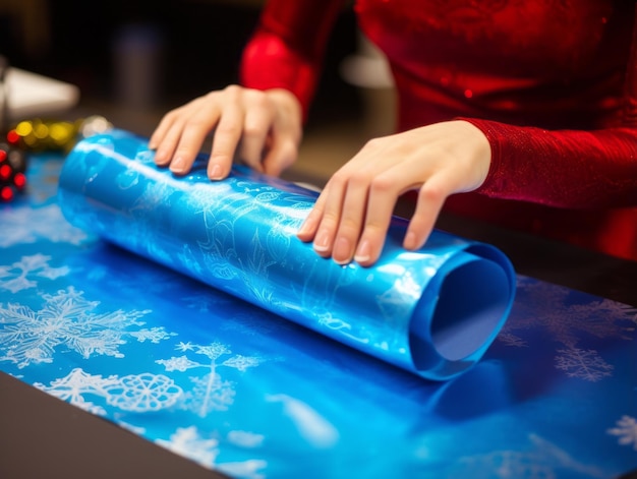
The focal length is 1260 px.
Distance of the glossy blue paper seen at (288, 271) from the lens?
A) 61 cm
B) 97 cm
B

